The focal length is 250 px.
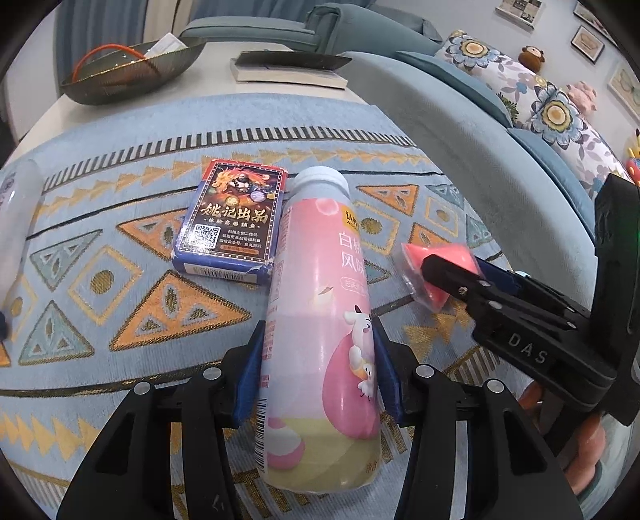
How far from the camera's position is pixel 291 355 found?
0.082 metres

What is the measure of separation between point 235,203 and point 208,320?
7.2 centimetres

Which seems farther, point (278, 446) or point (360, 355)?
point (360, 355)

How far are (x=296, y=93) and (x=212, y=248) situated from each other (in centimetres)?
31.8

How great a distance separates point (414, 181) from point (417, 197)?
0.028m

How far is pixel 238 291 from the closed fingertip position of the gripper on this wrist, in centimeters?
5.0

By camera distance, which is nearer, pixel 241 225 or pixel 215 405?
pixel 215 405

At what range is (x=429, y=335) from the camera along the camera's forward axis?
6.05 inches

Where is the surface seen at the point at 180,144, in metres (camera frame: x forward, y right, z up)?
(0.188, -0.134, 0.115)

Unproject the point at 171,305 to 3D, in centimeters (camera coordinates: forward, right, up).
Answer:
(11.8, -8.3, -2.3)

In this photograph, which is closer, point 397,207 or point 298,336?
point 298,336

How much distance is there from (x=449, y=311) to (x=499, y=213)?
530 millimetres

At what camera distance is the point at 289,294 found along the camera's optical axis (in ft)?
0.324

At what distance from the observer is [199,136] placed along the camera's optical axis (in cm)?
20.0

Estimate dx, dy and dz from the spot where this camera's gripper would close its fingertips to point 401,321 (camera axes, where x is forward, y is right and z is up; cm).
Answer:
(2.3, 5.4, -0.3)

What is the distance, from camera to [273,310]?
9.9 centimetres

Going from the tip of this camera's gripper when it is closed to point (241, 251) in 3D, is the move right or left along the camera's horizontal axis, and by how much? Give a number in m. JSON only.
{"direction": "left", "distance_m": 0.042}

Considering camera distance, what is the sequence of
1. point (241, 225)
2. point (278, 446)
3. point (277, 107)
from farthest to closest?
1. point (277, 107)
2. point (241, 225)
3. point (278, 446)

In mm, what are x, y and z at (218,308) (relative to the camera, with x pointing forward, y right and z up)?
(126, -56, -24)

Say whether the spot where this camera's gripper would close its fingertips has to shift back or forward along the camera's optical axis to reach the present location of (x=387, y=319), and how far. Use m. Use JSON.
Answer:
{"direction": "forward", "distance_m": 0.021}

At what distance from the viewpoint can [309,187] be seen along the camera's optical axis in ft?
0.455

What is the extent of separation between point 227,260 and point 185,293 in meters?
0.033

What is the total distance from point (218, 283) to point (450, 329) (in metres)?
0.163

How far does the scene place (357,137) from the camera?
272 mm

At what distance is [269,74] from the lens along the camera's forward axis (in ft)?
1.055

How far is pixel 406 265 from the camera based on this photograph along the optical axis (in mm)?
177

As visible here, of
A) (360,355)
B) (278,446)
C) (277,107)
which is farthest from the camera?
(277,107)
